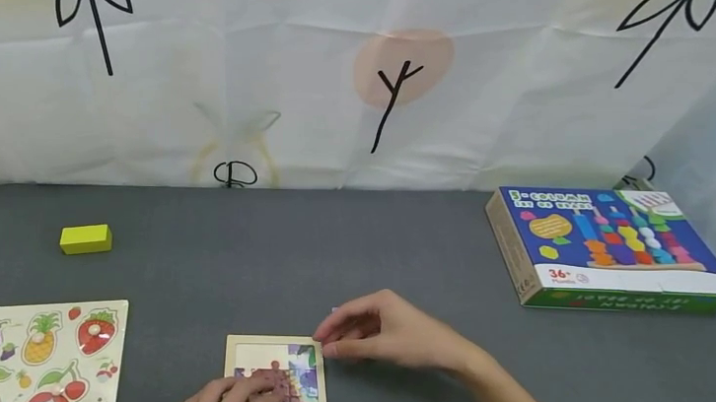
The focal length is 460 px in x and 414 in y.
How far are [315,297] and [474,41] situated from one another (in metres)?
0.375

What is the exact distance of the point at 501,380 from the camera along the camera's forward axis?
0.432 m

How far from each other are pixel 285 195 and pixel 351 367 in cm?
29.6

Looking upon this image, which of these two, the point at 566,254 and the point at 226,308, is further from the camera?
the point at 566,254

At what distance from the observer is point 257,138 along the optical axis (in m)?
0.626

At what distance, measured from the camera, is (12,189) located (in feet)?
2.056

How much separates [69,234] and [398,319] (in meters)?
0.430

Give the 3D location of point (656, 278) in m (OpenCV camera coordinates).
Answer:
(0.328, 0.097, 0.620)

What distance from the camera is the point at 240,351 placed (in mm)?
520

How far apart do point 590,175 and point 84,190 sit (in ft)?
2.498

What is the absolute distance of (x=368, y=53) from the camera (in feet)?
1.707

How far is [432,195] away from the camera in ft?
2.457

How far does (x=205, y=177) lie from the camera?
26.74 inches

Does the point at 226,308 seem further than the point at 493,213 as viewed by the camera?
No

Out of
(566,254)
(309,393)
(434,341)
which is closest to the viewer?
(434,341)

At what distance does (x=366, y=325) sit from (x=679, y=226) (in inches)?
17.19

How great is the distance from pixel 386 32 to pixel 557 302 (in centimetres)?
39.6

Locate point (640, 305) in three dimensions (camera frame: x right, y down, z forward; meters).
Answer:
(0.318, 0.134, 0.633)

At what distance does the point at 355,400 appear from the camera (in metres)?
0.511

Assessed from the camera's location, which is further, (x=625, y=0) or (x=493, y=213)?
(x=493, y=213)

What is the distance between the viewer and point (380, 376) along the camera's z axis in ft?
1.740

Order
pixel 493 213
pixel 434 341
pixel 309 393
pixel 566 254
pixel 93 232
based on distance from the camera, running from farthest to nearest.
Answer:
pixel 493 213 → pixel 566 254 → pixel 93 232 → pixel 309 393 → pixel 434 341

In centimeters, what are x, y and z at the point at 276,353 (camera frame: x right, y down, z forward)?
(-9.3, 19.3, 52.7)
